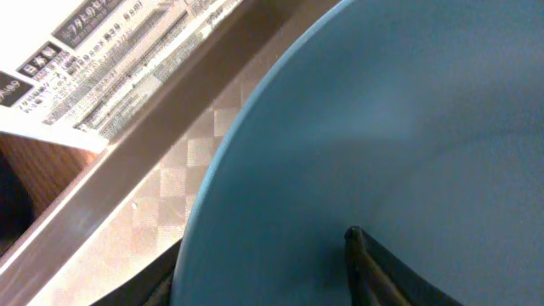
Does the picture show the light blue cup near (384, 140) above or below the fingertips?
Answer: Above
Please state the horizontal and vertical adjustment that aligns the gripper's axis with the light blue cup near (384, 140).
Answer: Right by 3.8 cm, then up by 3.7 cm
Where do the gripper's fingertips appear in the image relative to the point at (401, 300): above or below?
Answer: Above
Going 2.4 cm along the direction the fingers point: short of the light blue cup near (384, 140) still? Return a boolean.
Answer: False
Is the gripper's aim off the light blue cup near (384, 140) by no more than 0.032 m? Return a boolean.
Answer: False
